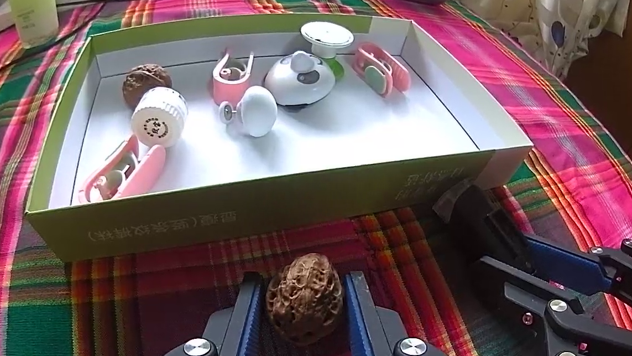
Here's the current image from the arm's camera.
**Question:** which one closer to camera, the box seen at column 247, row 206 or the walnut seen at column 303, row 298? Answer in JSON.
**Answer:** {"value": "walnut"}

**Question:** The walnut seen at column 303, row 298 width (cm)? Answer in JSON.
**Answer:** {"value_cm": 2.6}

